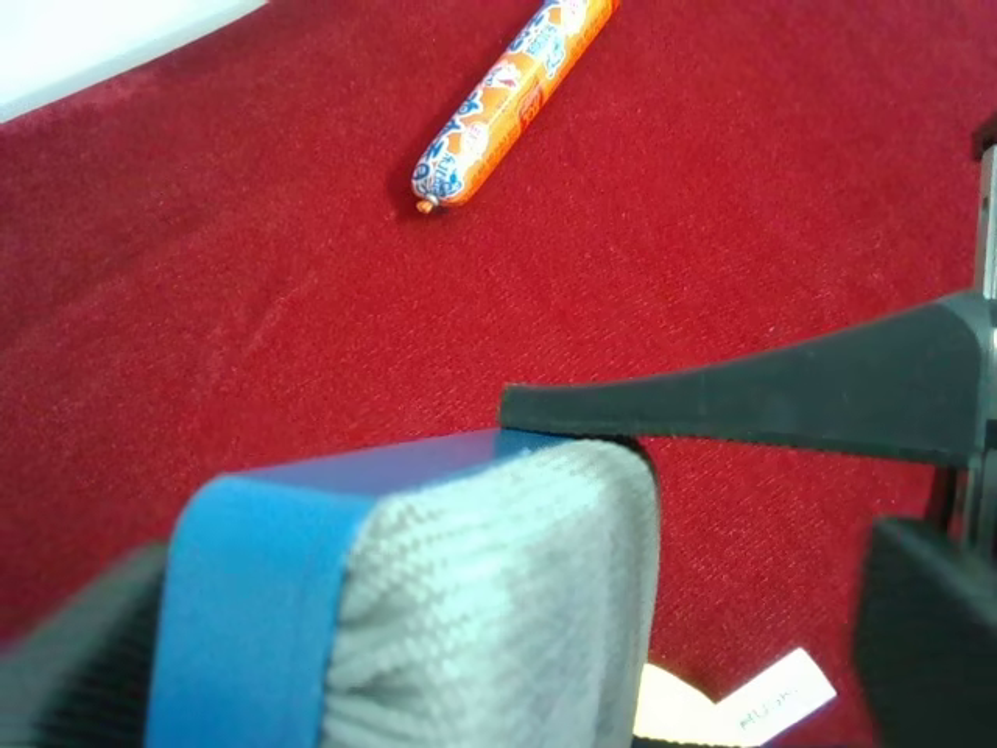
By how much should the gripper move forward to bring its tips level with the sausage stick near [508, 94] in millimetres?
335
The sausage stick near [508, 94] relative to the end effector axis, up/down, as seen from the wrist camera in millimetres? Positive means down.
-19
